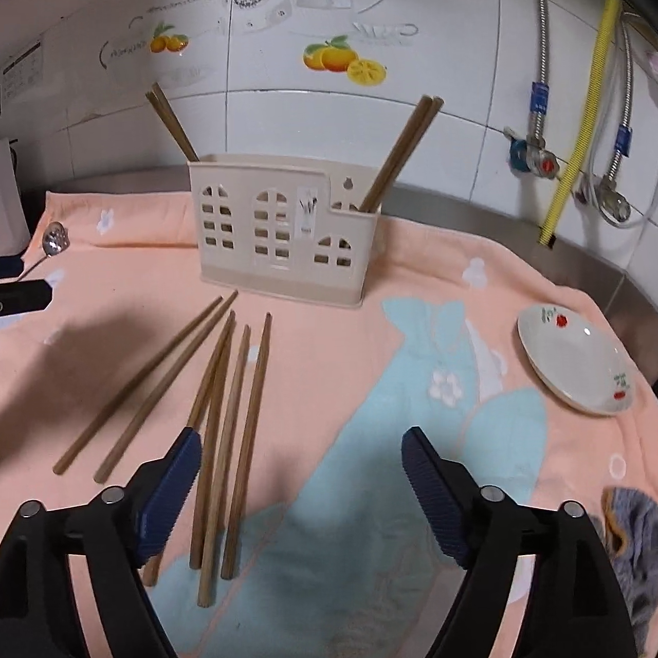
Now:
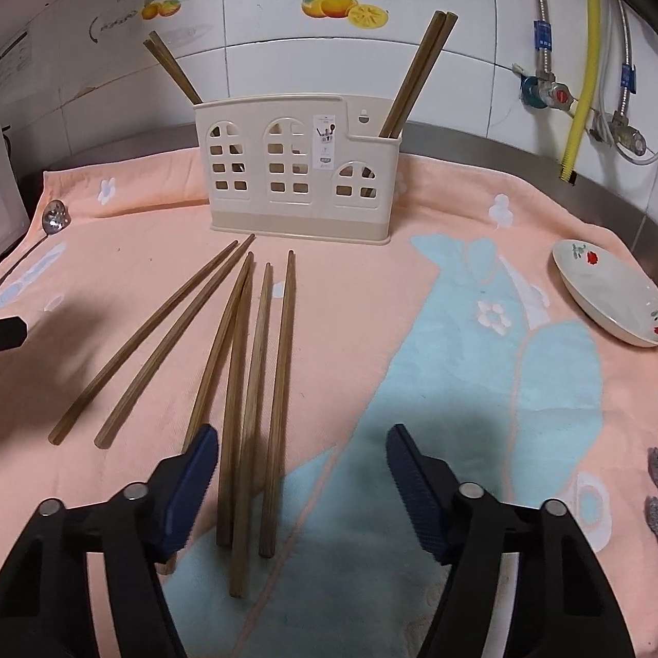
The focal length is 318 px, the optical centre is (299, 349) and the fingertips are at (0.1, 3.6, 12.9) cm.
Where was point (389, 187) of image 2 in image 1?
[364, 257]
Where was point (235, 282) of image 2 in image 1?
[216, 341]
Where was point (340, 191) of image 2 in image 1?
[318, 259]
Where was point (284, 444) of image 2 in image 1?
[245, 494]
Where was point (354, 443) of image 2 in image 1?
[300, 500]
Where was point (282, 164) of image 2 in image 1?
[267, 230]
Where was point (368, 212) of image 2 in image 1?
[343, 279]
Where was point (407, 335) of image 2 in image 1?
[360, 406]
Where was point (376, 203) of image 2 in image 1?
[350, 272]
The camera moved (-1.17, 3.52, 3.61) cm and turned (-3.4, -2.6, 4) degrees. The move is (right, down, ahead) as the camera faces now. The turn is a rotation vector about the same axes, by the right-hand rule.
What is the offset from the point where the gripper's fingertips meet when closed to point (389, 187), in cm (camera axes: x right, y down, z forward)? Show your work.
Same point in image 1: (364, 257)
Lens distortion: too large to triangulate
Estimated depth ≈ 25.1 cm
Right of the camera ≈ 8.2 cm
Down from the camera ≈ -14.6 cm
Offset = (right, down, depth) - fingertips = (8.2, -14.6, 25.1) - (0.1, 3.6, 12.9) = (8.1, -18.2, 12.2) cm
Between the fingers? no
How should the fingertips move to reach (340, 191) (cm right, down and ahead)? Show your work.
Same point in image 1: (318, 259)
Lens distortion: too large to triangulate
Estimated depth ≈ 26.1 cm
Right of the camera ≈ 3.8 cm
Down from the camera ≈ -14.3 cm
Offset = (right, down, depth) - fingertips = (3.8, -14.3, 26.1) - (0.1, 3.6, 12.9) = (3.7, -17.9, 13.2) cm
Between the fingers? no
